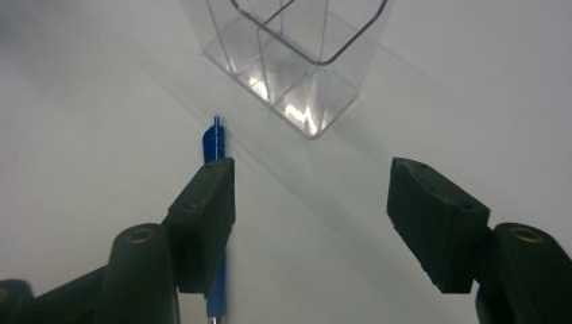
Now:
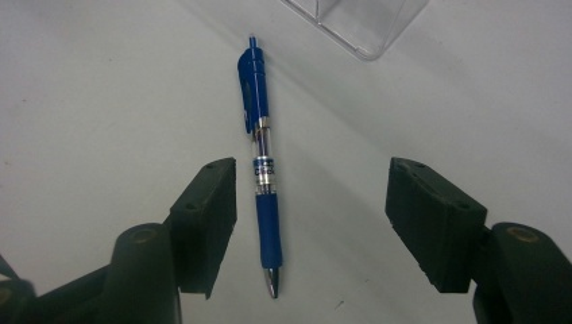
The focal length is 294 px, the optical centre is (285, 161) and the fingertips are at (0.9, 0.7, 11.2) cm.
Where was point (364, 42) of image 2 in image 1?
[308, 124]
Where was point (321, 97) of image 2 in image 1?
[270, 168]
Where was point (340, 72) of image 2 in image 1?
[287, 147]
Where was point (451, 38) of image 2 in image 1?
[376, 125]
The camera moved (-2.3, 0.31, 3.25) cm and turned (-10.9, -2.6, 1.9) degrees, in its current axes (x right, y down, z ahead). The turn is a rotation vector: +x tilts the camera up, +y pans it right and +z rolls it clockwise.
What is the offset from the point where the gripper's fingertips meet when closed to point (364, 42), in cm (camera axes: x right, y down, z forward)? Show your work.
Same point in image 1: (308, 124)
Lens distortion: small
With the camera's turn undone = (308, 124) rotated by (10.9, 2.6, -1.9) degrees = (321, 64)
Disparity in x = 321 - 364 = -43 px
Pixels from centre = 321 - 285 = 36 px
Depth = (focal length * move right - pixels from centre * move ahead) / disparity = (294 * (-2.3) - 36 * 3.25) / (-43) = (-676.2 - 117) / (-43) = -793.2 / (-43) = 18.4 cm
Right of the camera = (x - centre x) * depth / focal length = (364 - 285) * 18.4 / 294 = 4.9 cm
Down from the camera = (y - centre y) * depth / focal length = (42 - 161) * 18.4 / 294 = -7.4 cm
From the fingertips = (right, down, depth) - fingertips = (4.9, -7.4, 18.4) - (0.9, 0.7, 11.2) = (4.0, -8.1, 7.2) cm
Between the fingers? no
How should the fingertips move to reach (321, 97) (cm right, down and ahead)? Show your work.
Same point in image 1: (270, 168)
Lens distortion: small
With the camera's turn undone = (270, 168) rotated by (10.9, 2.6, -1.9) degrees = (283, 112)
Disparity in x = 283 - 321 = -38 px
Pixels from centre = 283 - 285 = -2 px
Depth = (focal length * move right - pixels from centre * move ahead) / disparity = (294 * (-2.3) - (-2) * 3.25) / (-38) = (-676.2 - (-6.5)) / (-38) = -669.7 / (-38) = 17.6 cm
Right of the camera = (x - centre x) * depth / focal length = (321 - 285) * 17.6 / 294 = 2.2 cm
Down from the camera = (y - centre y) * depth / focal length = (97 - 161) * 17.6 / 294 = -3.8 cm
From the fingertips = (right, down, depth) - fingertips = (2.2, -3.8, 17.6) - (0.9, 0.7, 11.2) = (1.3, -4.5, 6.4) cm
Between the fingers? no
